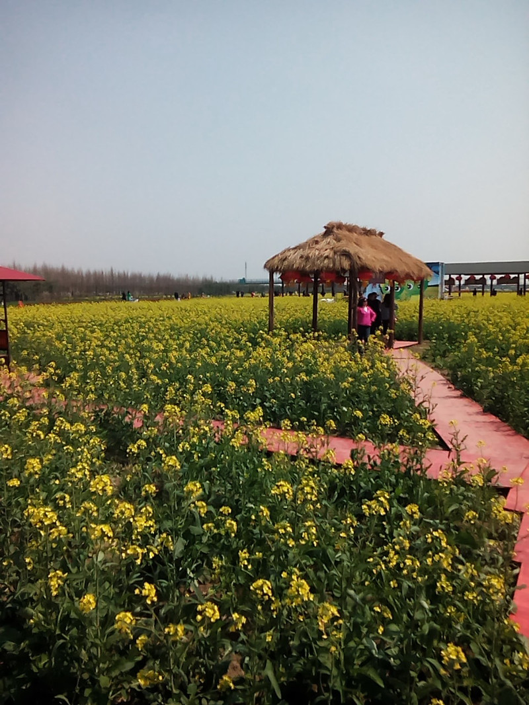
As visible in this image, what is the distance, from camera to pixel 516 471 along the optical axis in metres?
4.79

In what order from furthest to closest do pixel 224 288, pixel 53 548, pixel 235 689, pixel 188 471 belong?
pixel 224 288 > pixel 188 471 > pixel 53 548 > pixel 235 689

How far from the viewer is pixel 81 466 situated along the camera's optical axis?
3576 mm

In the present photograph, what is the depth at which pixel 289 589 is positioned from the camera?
93.6 inches

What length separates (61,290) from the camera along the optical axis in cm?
5759

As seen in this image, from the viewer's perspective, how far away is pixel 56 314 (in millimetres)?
19781

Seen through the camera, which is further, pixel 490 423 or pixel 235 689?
pixel 490 423

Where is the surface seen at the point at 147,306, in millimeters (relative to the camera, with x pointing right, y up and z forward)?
(-5783, 2277, 26062)

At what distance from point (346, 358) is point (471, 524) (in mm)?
4454

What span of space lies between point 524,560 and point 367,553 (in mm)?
1104

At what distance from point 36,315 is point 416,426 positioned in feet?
56.4

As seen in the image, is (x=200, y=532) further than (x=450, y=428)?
No

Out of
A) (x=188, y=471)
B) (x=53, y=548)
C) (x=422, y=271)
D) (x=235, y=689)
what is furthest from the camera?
(x=422, y=271)

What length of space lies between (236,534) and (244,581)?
0.52 metres

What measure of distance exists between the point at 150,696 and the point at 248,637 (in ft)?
2.13

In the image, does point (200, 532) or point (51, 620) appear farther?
point (200, 532)

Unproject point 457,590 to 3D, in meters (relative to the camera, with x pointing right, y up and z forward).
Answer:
(1.00, -1.24, 2.73)

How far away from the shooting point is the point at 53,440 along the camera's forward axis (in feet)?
14.4

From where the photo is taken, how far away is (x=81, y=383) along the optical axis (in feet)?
24.3

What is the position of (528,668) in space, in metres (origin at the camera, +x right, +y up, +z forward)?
(1.05, -1.26, 2.09)

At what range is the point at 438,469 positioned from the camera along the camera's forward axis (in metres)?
4.75

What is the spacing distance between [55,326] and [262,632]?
44.3 ft

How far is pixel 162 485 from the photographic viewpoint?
441 cm
